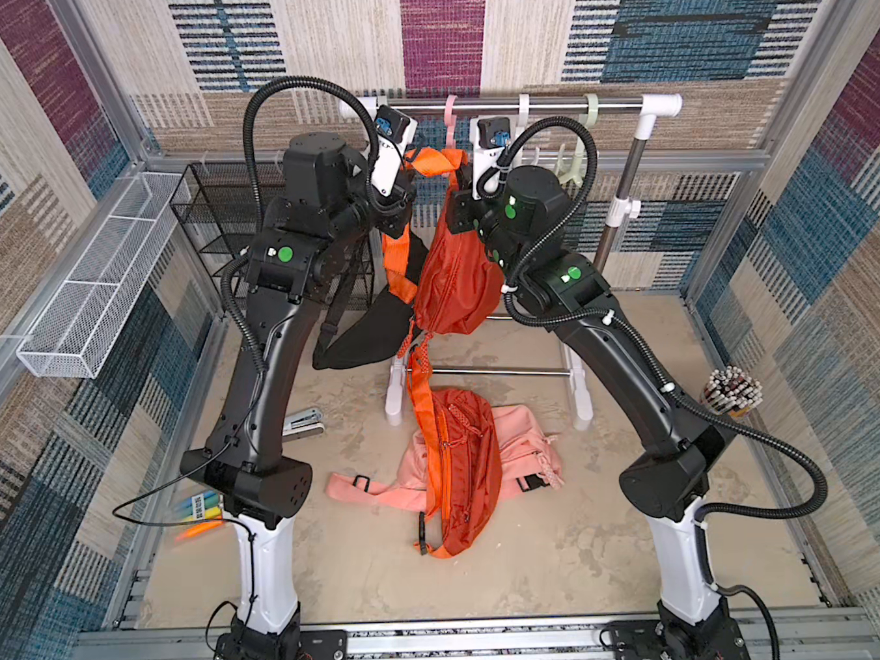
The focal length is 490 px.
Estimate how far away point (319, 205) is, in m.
0.50
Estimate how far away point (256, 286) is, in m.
0.49
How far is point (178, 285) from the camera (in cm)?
109.0
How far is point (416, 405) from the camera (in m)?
0.95
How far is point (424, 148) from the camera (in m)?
0.64
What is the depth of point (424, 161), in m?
0.63
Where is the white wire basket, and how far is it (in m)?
(148, 213), 0.907 m
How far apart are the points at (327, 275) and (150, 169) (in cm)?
66.5
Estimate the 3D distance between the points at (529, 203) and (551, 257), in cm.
8.7
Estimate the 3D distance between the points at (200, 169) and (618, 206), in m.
0.76
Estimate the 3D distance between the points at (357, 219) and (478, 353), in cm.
60.9
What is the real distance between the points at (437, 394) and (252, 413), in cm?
52.9
